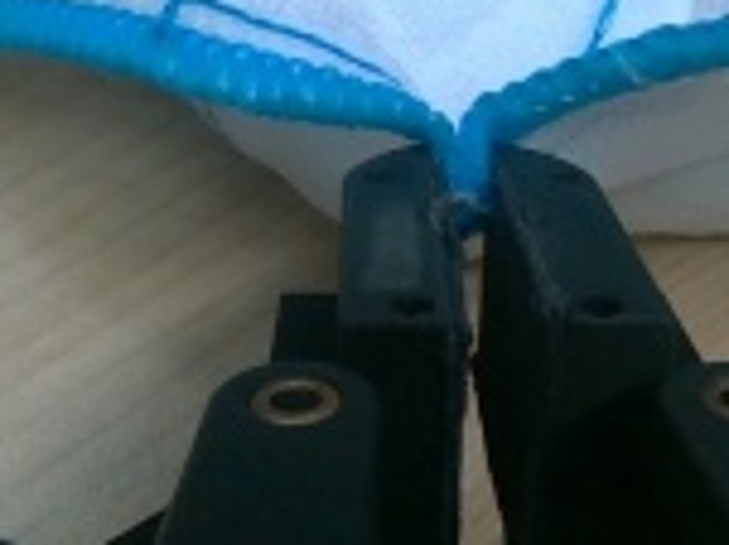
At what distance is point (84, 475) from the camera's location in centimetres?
12.7

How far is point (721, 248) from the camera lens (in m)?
0.15

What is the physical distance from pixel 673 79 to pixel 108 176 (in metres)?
0.08

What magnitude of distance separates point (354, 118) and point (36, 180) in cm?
6.0

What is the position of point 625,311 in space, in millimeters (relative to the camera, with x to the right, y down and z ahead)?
(19, 3, 76)

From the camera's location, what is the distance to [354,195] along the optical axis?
94 mm

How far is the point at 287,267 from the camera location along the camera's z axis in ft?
0.47

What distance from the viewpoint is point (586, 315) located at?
7.6cm

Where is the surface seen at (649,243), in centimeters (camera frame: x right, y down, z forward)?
(4.1, -0.4, 15.0)

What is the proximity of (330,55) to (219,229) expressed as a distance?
4.0 centimetres

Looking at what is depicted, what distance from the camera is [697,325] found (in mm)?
144

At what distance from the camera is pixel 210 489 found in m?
0.06

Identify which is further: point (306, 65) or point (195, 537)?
point (306, 65)

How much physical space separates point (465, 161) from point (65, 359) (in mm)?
59

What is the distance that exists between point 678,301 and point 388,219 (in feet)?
0.23

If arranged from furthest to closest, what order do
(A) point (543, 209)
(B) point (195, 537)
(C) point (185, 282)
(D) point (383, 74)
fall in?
(C) point (185, 282) > (D) point (383, 74) > (A) point (543, 209) > (B) point (195, 537)

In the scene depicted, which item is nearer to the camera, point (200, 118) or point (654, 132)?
point (654, 132)

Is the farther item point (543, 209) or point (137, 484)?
point (137, 484)

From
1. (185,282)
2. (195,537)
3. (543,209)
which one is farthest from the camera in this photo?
(185,282)

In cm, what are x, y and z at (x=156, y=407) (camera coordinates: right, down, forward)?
(-2.6, 1.7, 13.2)

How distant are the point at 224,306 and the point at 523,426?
0.211 feet

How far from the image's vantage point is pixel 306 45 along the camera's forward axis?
113 mm

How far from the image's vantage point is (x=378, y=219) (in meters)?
0.09
